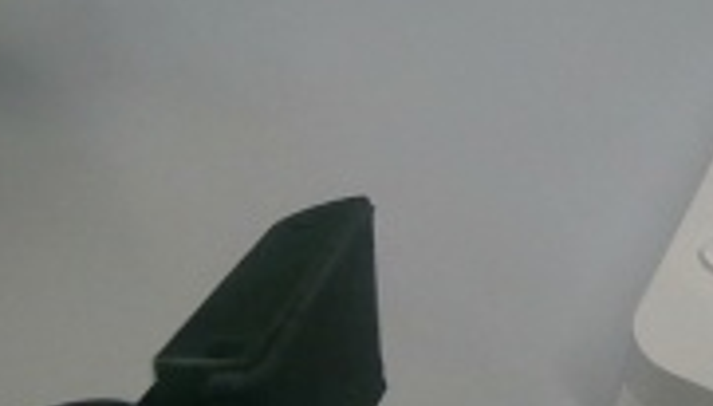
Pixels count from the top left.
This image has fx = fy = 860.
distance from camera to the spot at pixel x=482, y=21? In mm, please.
Roughly 389 millimeters.
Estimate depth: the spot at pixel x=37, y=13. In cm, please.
Roughly 43.1 centimeters.
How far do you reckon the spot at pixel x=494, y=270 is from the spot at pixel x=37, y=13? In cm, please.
Roughly 26.1 centimeters.
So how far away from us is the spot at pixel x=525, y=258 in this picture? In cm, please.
Roughly 29.1 centimeters.
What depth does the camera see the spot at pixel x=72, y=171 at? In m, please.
Roughly 0.352 meters.
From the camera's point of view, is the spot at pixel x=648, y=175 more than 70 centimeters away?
No.
